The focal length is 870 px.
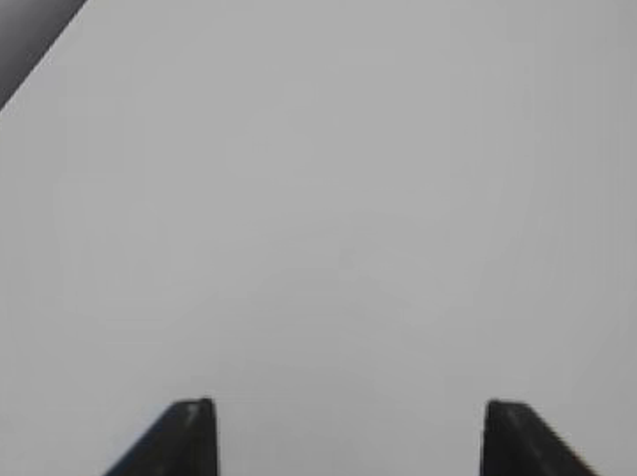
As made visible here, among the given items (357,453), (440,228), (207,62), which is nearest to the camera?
(357,453)

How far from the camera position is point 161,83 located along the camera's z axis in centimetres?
52.3

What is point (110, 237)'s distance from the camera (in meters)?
0.44

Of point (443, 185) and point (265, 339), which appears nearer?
point (265, 339)

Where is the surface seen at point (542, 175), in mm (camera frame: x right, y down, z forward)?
(128, -36, 493)

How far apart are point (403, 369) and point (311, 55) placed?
236 millimetres

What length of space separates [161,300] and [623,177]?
0.27 metres

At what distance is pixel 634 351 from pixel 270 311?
6.94 inches

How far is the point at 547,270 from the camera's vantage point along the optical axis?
446 millimetres

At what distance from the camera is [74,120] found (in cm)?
49.6

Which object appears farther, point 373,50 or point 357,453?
point 373,50

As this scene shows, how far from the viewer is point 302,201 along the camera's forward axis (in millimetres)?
466

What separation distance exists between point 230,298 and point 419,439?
0.11 meters

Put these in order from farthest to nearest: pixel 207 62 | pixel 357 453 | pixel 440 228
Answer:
pixel 207 62
pixel 440 228
pixel 357 453

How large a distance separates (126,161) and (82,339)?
11.9 cm

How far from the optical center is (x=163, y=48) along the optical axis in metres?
0.55

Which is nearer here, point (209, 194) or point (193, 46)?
point (209, 194)

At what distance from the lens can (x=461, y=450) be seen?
37.7 cm

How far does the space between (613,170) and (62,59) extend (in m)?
0.34

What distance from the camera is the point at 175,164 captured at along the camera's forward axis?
477 millimetres

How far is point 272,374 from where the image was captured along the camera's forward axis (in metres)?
0.39

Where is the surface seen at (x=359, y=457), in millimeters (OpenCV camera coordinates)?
(17, 94, 371)

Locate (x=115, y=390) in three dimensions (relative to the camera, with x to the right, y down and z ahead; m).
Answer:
(-0.088, 0.066, 0.381)
